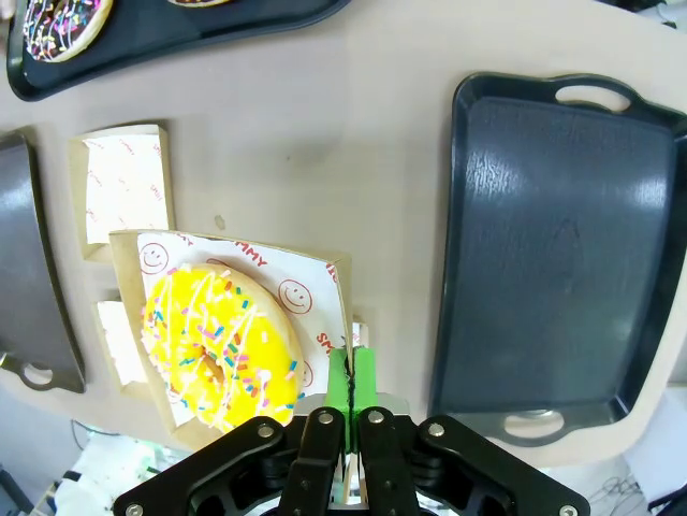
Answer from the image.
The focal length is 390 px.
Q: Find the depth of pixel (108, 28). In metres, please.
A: 0.30 m
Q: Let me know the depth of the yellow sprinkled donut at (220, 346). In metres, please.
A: 0.15 m
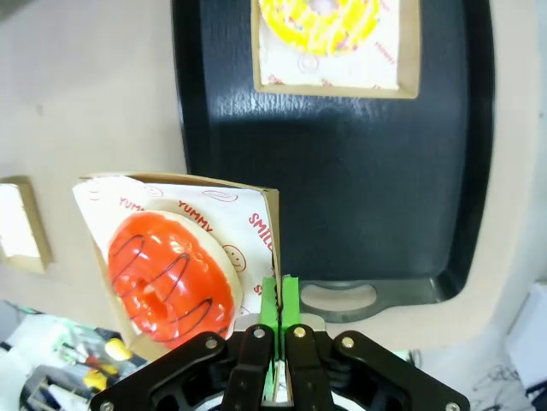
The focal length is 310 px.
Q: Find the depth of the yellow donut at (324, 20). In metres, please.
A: 0.20 m
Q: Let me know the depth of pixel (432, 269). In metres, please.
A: 0.31 m
